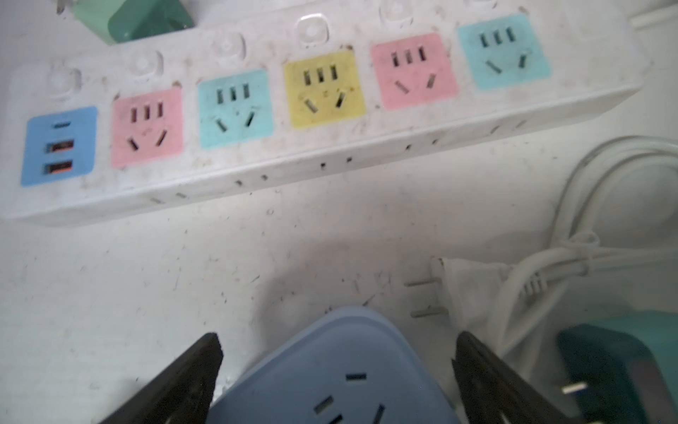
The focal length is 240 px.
Suppose you tipped the photo onto its side so its top edge faced right. Which of the power strip or the green plug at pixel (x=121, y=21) would sit nearer the left edge?
Answer: the power strip
A tight bounding box around the power strip must grow to also include the green plug. Which side edge has to be pushed outward, the left or right one?
Answer: left
Between the claim that the green plug is further left than the power strip and the claim that the power strip is further left than the green plug, which is mistaken, the second claim or the first claim?
Answer: the second claim
